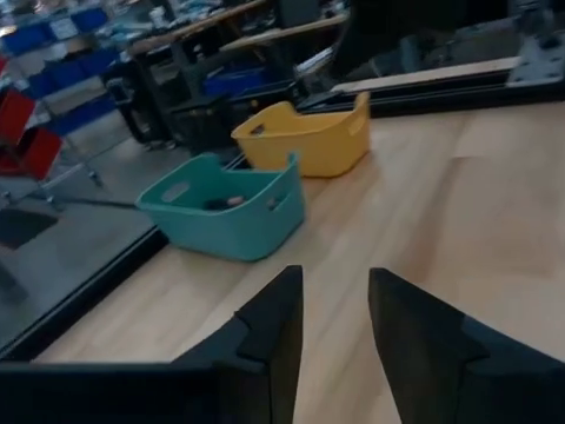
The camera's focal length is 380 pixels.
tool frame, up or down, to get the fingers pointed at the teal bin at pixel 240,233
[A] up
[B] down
B
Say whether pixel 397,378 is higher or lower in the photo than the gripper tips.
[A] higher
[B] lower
B
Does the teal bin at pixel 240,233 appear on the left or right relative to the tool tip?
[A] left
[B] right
A
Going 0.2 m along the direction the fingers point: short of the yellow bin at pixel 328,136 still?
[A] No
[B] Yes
B
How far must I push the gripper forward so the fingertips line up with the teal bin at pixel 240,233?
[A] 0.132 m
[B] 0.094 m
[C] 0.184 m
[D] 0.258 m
C
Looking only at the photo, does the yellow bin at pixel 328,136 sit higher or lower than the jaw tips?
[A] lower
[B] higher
B
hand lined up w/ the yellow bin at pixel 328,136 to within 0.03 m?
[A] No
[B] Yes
B
